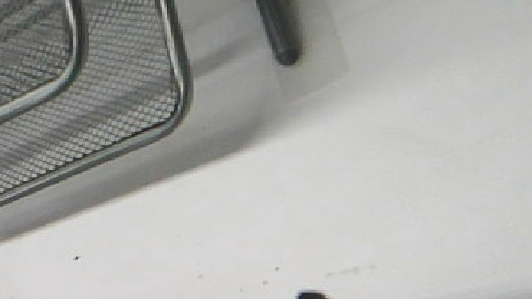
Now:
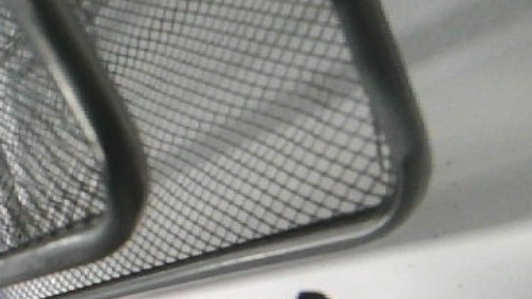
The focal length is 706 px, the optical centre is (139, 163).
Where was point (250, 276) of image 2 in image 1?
[87, 208]
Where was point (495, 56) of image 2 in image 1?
[226, 75]
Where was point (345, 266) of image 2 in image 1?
[145, 191]
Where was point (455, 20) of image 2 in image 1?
[210, 58]
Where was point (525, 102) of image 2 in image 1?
[237, 96]
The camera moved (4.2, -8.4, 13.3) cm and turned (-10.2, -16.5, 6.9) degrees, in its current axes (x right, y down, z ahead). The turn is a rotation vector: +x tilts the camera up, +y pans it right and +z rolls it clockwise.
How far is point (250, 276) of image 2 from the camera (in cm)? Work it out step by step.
Match in image 1: (87, 208)
Lens distortion: small
Corrected for the turn = (87, 208) rotated by (10.2, 16.5, -6.9) degrees = (291, 74)
Disparity in y = 74 - 276 = -202 px
Pixels from centre = 74 - 163 = -89 px
Depth = (focal length × move down - pixels from centre × move ahead) / disparity = (706 × (-8.4) - (-89) × 13.3) / (-202) = (-5930.4 - (-1183.7)) / (-202) = -4746.7 / (-202) = 23.5 cm
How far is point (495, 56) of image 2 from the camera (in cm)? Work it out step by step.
Match in image 1: (226, 75)
Lens distortion: small
Corrected for the turn = (226, 75) rotated by (10.2, 16.5, -6.9) degrees = (434, -95)
Disparity in y = -95 - 56 = -151 px
Pixels from centre = -95 - 163 = -258 px
Depth = (focal length × move down - pixels from centre × move ahead) / disparity = (706 × (-8.4) - (-258) × 13.3) / (-151) = (-5930.4 - (-3431.4)) / (-151) = -2499 / (-151) = 16.5 cm
